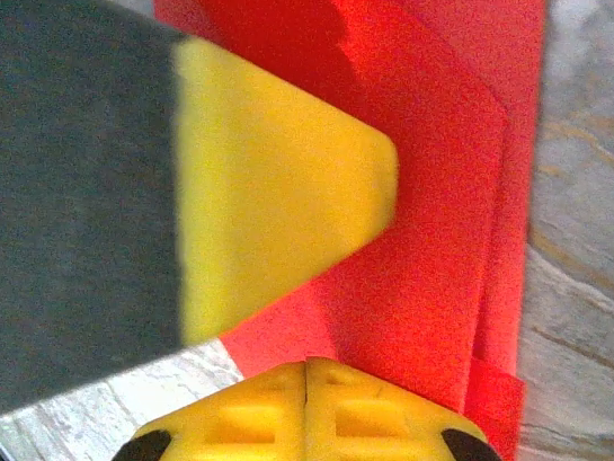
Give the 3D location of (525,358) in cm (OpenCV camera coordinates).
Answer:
(3.8, 2.3, 7.8)

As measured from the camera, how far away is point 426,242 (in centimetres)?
8.1

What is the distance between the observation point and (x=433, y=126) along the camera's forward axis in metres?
0.08

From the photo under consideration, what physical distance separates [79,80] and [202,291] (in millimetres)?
26

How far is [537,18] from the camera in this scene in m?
0.07

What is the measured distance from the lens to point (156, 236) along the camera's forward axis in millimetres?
48

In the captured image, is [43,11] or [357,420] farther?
[357,420]

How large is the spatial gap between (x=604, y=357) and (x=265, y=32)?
0.09 m

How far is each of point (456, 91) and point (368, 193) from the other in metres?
0.03

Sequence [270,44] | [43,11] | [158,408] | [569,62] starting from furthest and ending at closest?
[158,408]
[270,44]
[569,62]
[43,11]

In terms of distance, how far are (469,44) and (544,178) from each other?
0.03 metres

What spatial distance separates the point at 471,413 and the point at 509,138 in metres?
0.05

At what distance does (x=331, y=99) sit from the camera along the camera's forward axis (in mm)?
87

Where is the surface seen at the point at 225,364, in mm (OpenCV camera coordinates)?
(-24, 40, 132)

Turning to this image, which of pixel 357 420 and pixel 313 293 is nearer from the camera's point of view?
pixel 357 420

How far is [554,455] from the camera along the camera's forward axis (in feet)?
0.26

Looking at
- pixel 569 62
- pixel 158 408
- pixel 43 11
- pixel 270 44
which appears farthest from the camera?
pixel 158 408

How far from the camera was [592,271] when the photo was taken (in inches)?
2.71

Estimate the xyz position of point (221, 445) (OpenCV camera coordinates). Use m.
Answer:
(-0.012, 0.030, 0.061)

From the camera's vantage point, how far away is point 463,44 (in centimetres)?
7.2

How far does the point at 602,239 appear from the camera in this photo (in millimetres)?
67

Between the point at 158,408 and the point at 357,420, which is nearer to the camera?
the point at 357,420

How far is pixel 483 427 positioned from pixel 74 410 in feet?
0.68
